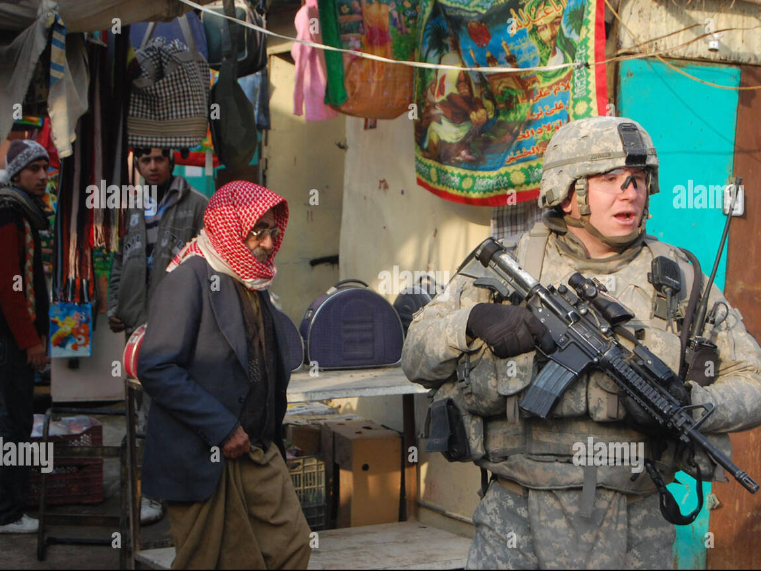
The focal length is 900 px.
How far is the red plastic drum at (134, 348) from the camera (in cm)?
388.9
